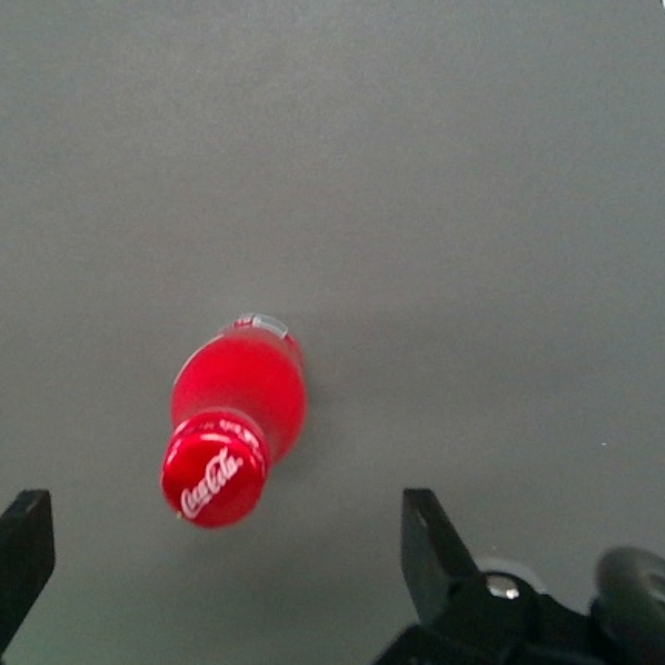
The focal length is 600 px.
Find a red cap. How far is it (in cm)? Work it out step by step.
Pixel: (214, 465)
Endpoints: (199, 525), (232, 410)
Span in the image = √((232 - 199)² + (525 - 410)²) = 120 px
Physical span ≈ 3.0 cm
Distance from the camera = focal length · physical span / span in the image = 600 · 3.0 / 120 = 15.0 cm
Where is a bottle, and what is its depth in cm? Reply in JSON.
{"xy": [239, 391], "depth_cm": 18.8}
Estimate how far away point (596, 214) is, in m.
0.323
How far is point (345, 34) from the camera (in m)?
0.322
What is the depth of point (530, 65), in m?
0.320
